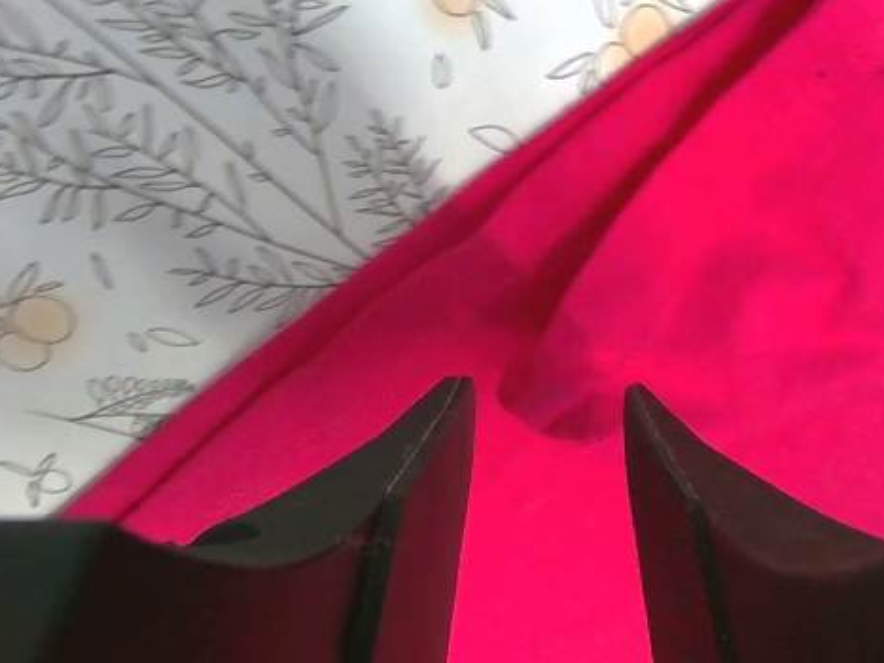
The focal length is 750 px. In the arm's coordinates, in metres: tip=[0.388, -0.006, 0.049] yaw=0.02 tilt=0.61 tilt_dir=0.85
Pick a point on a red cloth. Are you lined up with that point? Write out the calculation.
Red cloth: pixel (735, 233)
Spot straight below the gripper: (494, 341)
Error right in the image ≈ 0.060 m
Error up in the image ≈ 0.019 m
Image right, in the arm's axes = (cos(yaw), sin(yaw)) = (cos(0.02), sin(0.02)) = (1.000, 0.020)
Image up, in the arm's axes = (-sin(yaw), cos(yaw)) = (-0.020, 1.000)
Move = error right × image right + error up × image up = 0.060 × (1.000, 0.020) + 0.019 × (-0.020, 1.000) = (0.060, 0.020) m
New position = tip + move = (0.388, -0.006) + (0.060, 0.020) = (0.448, 0.014) m
Length of the move = √(0.060² + 0.020²) = 0.063 m
Lined up (within 0.02 m)? 0.063 ≥ 0.02, so no
